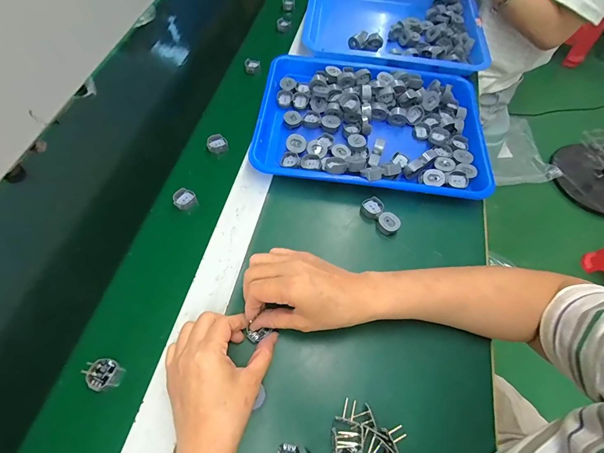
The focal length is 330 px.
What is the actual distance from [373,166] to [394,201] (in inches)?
2.16

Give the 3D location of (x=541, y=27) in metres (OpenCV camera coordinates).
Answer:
(0.451, -0.376, 0.618)

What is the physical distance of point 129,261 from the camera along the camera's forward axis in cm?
40.3

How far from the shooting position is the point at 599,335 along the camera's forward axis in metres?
0.267

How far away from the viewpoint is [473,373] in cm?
34.6

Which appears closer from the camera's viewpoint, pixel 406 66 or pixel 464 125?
pixel 464 125

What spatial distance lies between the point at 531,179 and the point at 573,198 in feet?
0.585

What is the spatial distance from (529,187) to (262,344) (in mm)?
1462

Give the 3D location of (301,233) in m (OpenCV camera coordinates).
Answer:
(-0.001, 0.009, 0.439)

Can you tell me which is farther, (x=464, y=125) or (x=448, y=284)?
(x=464, y=125)

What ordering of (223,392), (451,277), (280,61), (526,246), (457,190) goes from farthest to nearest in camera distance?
(526,246), (280,61), (457,190), (451,277), (223,392)

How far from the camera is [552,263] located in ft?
4.641

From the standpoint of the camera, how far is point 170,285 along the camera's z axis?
1.382 feet

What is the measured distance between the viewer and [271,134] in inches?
19.20

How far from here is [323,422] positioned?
32.2 centimetres

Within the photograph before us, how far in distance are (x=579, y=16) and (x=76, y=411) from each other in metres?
0.924

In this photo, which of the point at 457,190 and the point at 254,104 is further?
the point at 254,104

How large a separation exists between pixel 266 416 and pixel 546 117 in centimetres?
171.9

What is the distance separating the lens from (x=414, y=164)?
0.454 m

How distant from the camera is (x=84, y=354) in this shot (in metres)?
0.350

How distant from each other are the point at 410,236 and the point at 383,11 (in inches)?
23.46

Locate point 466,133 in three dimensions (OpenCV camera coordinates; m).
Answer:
(0.244, -0.139, 0.487)

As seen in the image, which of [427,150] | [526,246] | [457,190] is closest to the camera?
[457,190]
